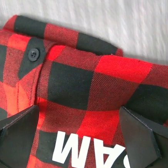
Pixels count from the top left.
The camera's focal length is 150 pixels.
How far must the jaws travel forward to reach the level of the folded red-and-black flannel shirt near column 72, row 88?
Approximately 0.7 cm.

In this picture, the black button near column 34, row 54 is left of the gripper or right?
Left.

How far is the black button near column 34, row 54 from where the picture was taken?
Approximately 14.0 cm.

